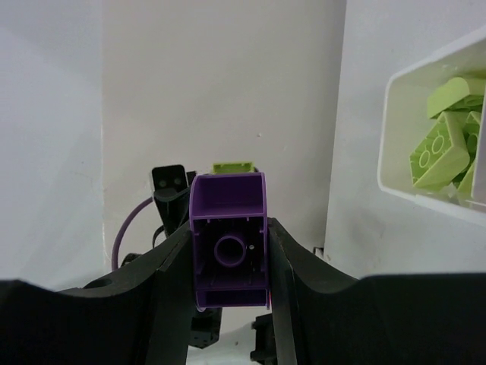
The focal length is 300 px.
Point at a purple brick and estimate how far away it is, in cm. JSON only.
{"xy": [228, 203], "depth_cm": 13.8}
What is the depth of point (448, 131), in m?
0.201
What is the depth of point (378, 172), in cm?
26.8
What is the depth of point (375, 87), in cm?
43.9
